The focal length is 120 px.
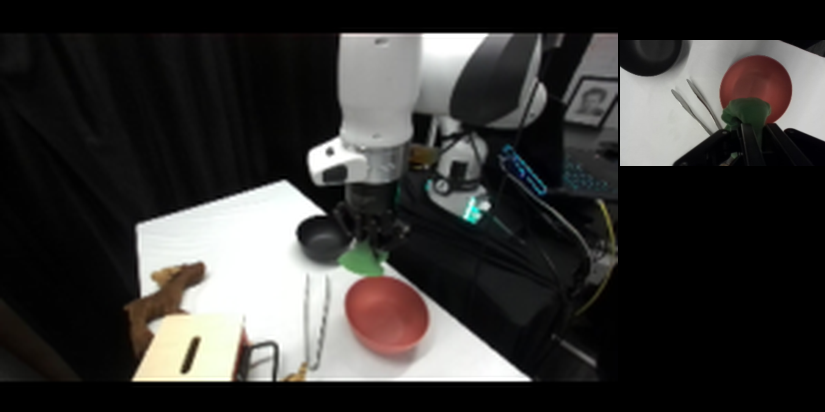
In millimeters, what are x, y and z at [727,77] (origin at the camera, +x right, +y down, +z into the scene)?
(13, -62, 301)

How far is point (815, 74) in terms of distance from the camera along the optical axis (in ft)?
1.10

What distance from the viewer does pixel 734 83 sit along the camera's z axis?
0.33 metres

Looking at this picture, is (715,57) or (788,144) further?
(715,57)

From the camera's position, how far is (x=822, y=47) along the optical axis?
125.1cm

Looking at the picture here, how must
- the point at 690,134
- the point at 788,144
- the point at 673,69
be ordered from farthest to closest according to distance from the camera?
the point at 690,134, the point at 673,69, the point at 788,144

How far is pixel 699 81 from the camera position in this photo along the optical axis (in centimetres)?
34.3

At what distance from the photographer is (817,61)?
12.97 inches

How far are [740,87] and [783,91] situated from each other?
11.1 cm

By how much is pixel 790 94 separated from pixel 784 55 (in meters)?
0.12

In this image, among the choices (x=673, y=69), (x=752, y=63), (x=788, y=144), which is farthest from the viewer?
(x=673, y=69)

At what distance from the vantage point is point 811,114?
35.6 cm

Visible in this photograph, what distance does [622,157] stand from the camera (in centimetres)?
38.9

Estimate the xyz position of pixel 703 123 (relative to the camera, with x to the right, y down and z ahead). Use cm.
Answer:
(-5.7, 6.3, 36.5)

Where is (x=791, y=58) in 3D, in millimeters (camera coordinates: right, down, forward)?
(189, -121, 329)

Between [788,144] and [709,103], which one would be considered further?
[709,103]

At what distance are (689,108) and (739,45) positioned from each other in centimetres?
22.4

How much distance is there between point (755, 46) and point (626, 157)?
0.51m

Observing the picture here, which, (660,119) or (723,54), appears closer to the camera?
(723,54)

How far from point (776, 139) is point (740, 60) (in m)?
0.22

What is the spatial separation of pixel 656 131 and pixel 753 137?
364mm

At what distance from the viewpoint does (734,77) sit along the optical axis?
0.32 metres

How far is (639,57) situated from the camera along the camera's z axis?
1.067 ft
